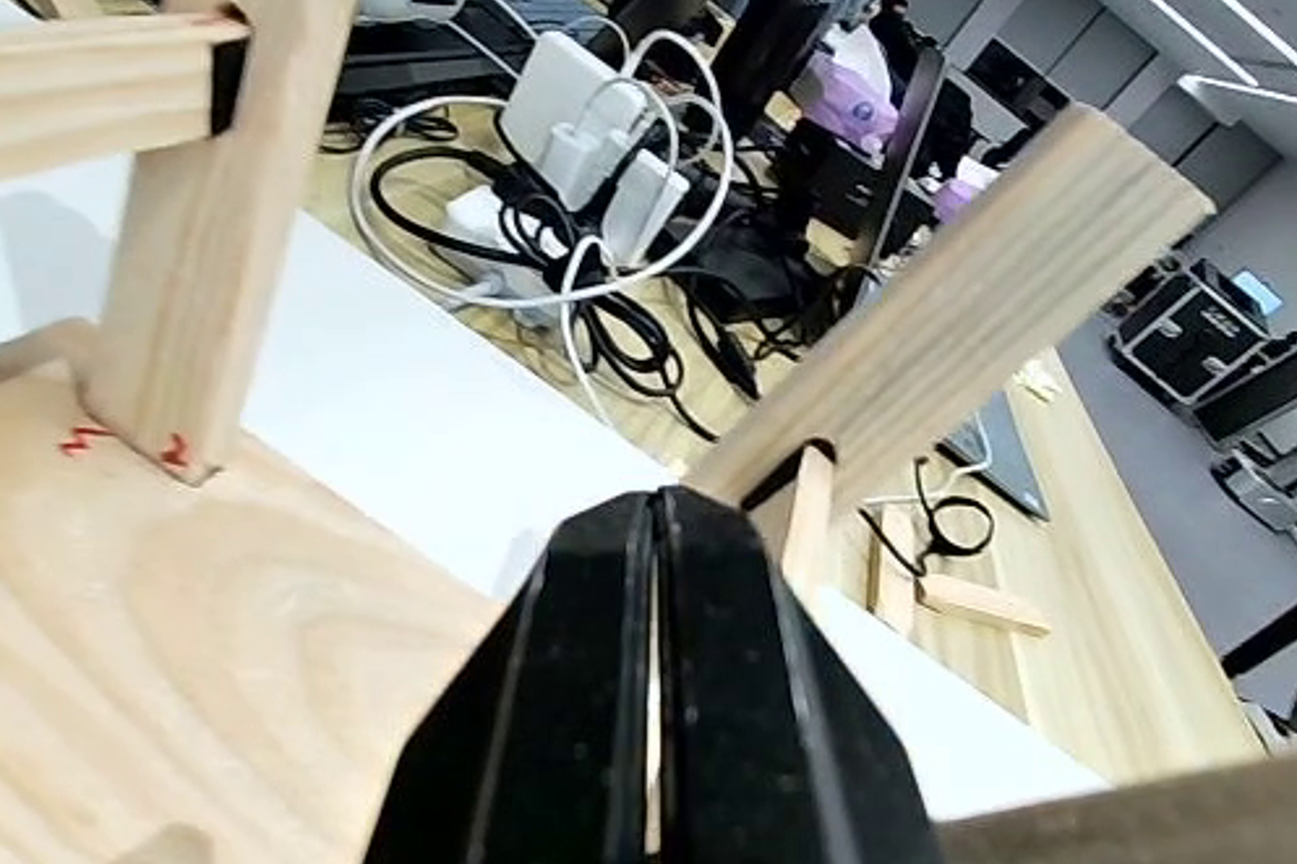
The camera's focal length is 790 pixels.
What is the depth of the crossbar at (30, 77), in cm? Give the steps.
Real size ~ 2.4 cm
Edge pixels: (27, 24), (37, 170)
Apparent size = sqrt((37 - 27)**2 + (170 - 24)**2) = 146 px
Distance from the camera = focal length * real size / apparent size = 790 * 2.4 / 146 = 13.0 cm
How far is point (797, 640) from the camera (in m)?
0.070
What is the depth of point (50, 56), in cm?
13.4
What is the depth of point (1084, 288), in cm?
20.3
